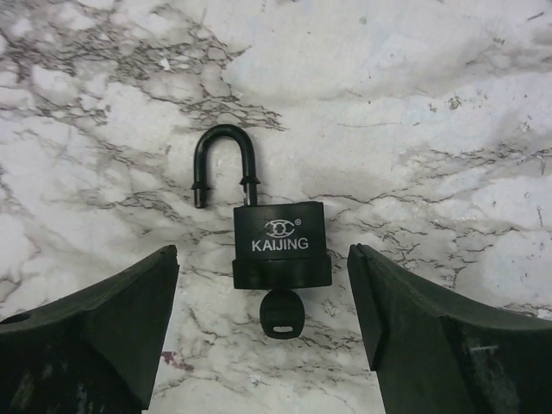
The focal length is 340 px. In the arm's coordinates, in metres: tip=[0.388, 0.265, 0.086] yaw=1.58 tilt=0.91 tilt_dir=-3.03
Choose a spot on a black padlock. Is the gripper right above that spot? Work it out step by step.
Black padlock: pixel (282, 254)
Going straight down, the gripper lands at: (278, 246)
Offset right in the image ≈ 0.002 m
Offset up in the image ≈ -0.004 m
Image right, in the arm's axes = (cos(yaw), sin(yaw)) = (cos(1.58), sin(1.58)) = (-0.009, 1.000)
Image up, in the arm's axes = (-sin(yaw), cos(yaw)) = (-1.000, -0.009)
Move = offset right * image right + offset up * image up = 0.002 * (-0.009, 1.000) + (-0.004) * (-1.000, -0.009) = (0.004, 0.002) m
Goal = tip + move = (0.388, 0.265) + (0.004, 0.002) = (0.392, 0.267) m
Length of the move = sqrt(0.004^2 + 0.002^2) = 0.004 m
Lined up (within 0.02 m)? 0.004 < 0.02, so yes
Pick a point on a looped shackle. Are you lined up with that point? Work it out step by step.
Looped shackle: pixel (235, 133)
Going straight down, the gripper lands at: (278, 246)
Offset right in the image ≈ -0.028 m
Offset up in the image ≈ 0.069 m
Image right, in the arm's axes = (cos(yaw), sin(yaw)) = (cos(1.58), sin(1.58)) = (-0.009, 1.000)
Image up, in the arm's axes = (-sin(yaw), cos(yaw)) = (-1.000, -0.009)
Move = offset right * image right + offset up * image up = -0.028 * (-0.009, 1.000) + 0.069 * (-1.000, -0.009) = (-0.069, -0.029) m
Goal = tip + move = (0.388, 0.265) + (-0.069, -0.029) = (0.319, 0.236) m
Length of the move = sqrt((-0.069)^2 + (-0.029)^2) = 0.075 m
Lined up (within 0.02 m)? 0.075 >= 0.02, so no
